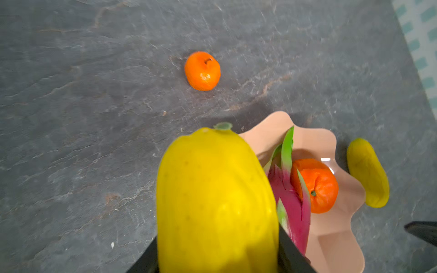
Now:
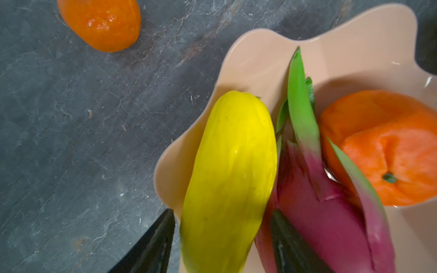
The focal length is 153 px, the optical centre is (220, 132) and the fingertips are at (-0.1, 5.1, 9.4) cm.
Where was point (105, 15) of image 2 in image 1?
[208, 75]
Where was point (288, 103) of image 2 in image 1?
[281, 148]
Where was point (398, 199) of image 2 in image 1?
[316, 206]
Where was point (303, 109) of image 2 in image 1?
[288, 152]
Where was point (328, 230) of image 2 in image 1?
[287, 203]
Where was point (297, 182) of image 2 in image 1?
[276, 181]
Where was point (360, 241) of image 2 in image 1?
[299, 211]
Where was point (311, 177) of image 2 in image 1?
[284, 181]
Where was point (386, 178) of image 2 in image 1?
[311, 193]
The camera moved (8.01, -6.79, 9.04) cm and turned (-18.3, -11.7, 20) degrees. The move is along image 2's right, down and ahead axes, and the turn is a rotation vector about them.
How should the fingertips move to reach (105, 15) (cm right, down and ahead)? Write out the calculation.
Same point in image 1: (208, 75)
Lens distortion: small
Corrected for the turn = (208, 75) rotated by (18.3, 11.7, -20) degrees = (208, 15)
Shift in x = 208 - 105 = 103 px
Pixels from centre = 208 - 220 = -12 px
Depth = (focal length × move right - pixels from centre × move ahead) / shift = (153 × 8.01 - (-12) × 9.04) / 103 = (1225.53 - (-108.48)) / 103 = 1334.01 / 103 = 13.0 cm
Right of the camera ≈ -9.8 cm
Down from the camera ≈ -9.4 cm
From the fingertips = (right, down, depth) - fingertips = (-9.8, -9.4, 13.0) - (-0.1, 5.1, 9.4) = (-9.7, -14.5, 3.6) cm
Would closing now pinch that exact spot? no
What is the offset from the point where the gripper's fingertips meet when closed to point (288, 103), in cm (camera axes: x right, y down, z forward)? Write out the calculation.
Same point in image 1: (281, 148)
Lens distortion: small, but non-square pixels can throw off triangulation
Depth by eye ≈ 12.9 cm
Right of the camera = (x - centre x) × depth / focal length = (288 - 220) × 12.9 / 153 = 5.7 cm
Down from the camera = (y - centre y) × depth / focal length = (103 - 132) × 12.9 / 153 = -2.4 cm
From the fingertips = (right, down, depth) - fingertips = (5.7, -2.4, 12.9) - (-0.1, 5.1, 9.4) = (5.8, -7.5, 3.5) cm
Would closing now pinch that exact spot? no
